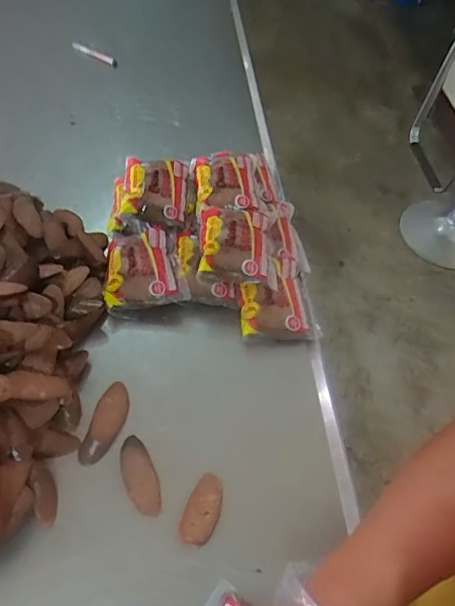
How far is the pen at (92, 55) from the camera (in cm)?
110.3
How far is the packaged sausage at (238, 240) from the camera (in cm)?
71.7
